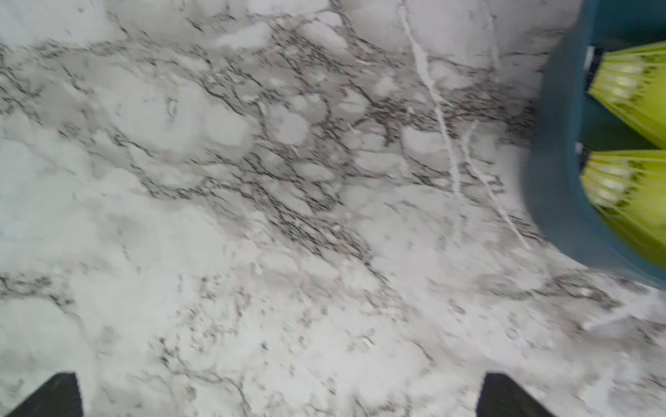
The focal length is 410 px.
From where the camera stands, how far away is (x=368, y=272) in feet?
0.820

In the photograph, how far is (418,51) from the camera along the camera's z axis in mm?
271

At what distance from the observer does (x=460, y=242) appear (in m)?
0.255

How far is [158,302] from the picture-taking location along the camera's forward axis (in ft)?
0.786

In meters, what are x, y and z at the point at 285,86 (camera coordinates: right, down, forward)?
(-0.032, -0.075, 0.263)

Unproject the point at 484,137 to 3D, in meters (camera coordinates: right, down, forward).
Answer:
(0.090, -0.042, 0.265)

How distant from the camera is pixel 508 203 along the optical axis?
26.0cm

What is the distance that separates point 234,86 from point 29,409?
217 millimetres

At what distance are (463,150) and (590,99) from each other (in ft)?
0.264

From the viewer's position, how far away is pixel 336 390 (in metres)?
0.240

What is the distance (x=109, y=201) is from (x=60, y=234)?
36 mm

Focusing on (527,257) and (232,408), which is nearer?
(232,408)

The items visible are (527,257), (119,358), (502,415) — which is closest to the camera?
(502,415)

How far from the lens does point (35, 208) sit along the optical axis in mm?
242

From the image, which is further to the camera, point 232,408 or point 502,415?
point 232,408

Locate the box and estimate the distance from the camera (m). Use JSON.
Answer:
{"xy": [562, 179], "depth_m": 0.206}

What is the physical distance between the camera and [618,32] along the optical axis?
0.886 ft

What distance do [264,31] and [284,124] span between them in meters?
0.066
